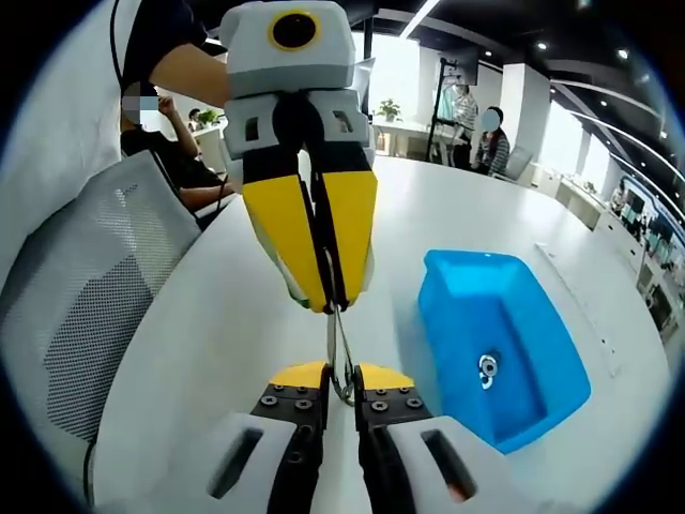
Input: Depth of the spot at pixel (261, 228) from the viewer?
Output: Approx. 2.7 inches
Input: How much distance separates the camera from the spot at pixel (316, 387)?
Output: Approx. 3.2 inches
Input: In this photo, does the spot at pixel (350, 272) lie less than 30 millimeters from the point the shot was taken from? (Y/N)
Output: N
